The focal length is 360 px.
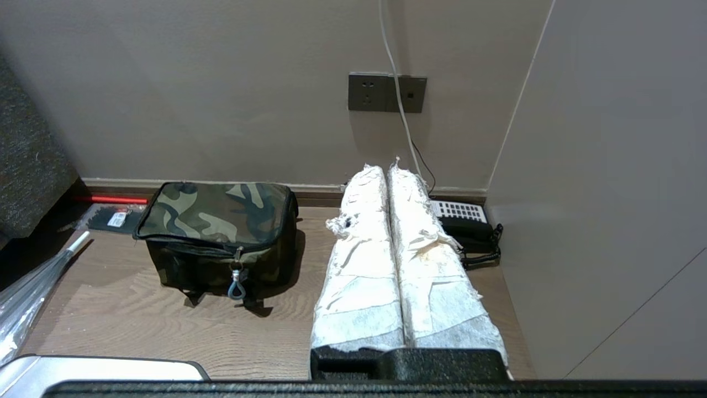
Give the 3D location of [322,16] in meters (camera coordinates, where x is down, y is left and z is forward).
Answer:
(-0.369, 0.067, 0.709)

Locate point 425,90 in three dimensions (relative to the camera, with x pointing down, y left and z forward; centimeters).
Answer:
(-25.5, -16.0, 82.0)

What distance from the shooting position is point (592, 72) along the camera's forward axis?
570 mm

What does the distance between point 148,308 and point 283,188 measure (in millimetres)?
413

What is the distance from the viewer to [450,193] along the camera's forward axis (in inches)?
40.54

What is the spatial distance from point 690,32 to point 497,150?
538mm

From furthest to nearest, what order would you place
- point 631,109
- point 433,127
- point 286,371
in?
1. point 433,127
2. point 286,371
3. point 631,109

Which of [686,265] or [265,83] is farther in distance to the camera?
[265,83]

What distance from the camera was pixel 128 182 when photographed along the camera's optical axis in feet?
3.348

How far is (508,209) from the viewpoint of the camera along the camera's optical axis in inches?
34.74

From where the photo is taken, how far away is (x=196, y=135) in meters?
0.911

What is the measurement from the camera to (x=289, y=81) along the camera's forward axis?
80.6 cm

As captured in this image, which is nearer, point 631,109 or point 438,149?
point 631,109

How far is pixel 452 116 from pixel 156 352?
2.758 ft

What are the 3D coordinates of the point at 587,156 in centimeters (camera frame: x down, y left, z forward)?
(-7.4, -38.0, 58.0)

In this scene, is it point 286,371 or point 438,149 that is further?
point 438,149

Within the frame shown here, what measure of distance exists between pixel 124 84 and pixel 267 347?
2.222 ft

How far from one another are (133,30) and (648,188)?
94.3cm

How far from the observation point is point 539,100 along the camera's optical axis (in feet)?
2.420

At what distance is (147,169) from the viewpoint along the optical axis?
0.994 m

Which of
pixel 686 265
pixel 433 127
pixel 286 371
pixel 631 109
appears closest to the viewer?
pixel 686 265

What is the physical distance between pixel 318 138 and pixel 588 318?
2.227ft

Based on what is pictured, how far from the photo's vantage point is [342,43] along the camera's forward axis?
29.33 inches
